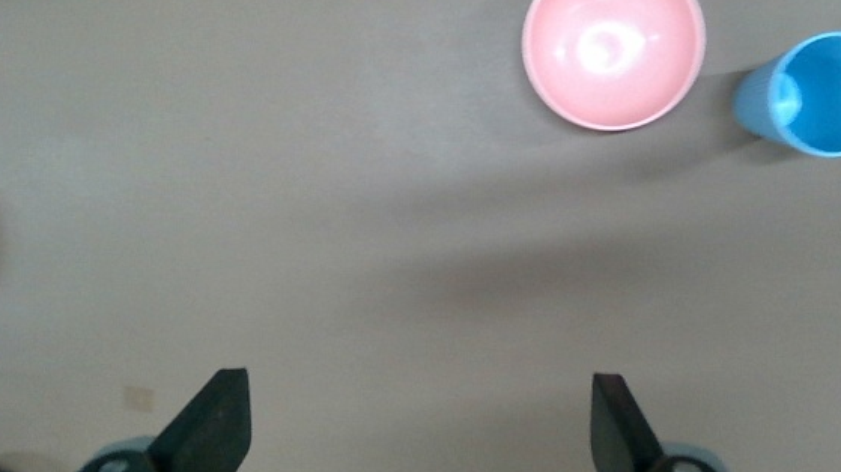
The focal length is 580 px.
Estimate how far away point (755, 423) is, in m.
0.514
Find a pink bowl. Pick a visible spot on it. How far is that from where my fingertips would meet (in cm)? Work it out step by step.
Where the fingertips would meet: at (425, 385), depth: about 16.4 cm
Pink bowl: at (613, 42), depth: about 48.5 cm
Forward = object depth - fingertip depth = 48.5 - 16.4 = 32.1 cm
Right of the fingertips: about 13.5 cm
Down from the fingertips: about -16.9 cm
Total distance = sqrt(forward^2 + right^2 + down^2) = sqrt(32.1^2 + 13.5^2 + (-16.9)^2) = 38.7 cm
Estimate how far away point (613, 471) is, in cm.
12.6
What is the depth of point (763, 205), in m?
0.501
